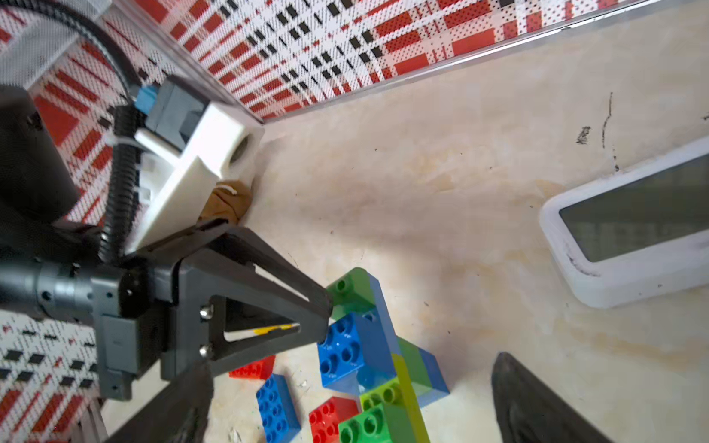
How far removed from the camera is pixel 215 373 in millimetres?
156

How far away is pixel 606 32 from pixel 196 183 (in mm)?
447

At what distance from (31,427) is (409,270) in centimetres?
82.3

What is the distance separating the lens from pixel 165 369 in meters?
0.152

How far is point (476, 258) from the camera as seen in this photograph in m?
0.294

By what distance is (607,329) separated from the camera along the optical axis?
217 millimetres

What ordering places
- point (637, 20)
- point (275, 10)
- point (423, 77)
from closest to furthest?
point (637, 20) → point (423, 77) → point (275, 10)

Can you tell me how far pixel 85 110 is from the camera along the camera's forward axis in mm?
599

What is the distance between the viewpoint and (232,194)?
22.90 inches

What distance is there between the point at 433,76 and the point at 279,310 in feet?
1.454

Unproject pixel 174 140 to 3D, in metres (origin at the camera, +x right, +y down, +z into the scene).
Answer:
(-0.089, -0.038, 0.139)

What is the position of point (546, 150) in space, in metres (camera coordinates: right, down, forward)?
(0.198, -0.069, 0.304)

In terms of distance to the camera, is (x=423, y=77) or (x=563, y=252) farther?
(x=423, y=77)

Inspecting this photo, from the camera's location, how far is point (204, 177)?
156mm

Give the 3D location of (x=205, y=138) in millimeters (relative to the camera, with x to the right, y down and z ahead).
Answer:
(-74, -38, 139)

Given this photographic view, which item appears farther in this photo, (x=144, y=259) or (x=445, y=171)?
(x=445, y=171)

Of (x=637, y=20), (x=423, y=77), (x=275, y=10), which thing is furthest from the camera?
(x=275, y=10)

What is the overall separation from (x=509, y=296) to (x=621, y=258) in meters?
0.088

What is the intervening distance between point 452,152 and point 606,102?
15.2cm

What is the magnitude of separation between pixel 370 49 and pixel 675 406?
1.880 feet

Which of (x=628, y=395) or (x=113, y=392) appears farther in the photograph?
(x=628, y=395)

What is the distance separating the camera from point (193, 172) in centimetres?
14.5

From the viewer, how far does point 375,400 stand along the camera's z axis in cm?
17.4
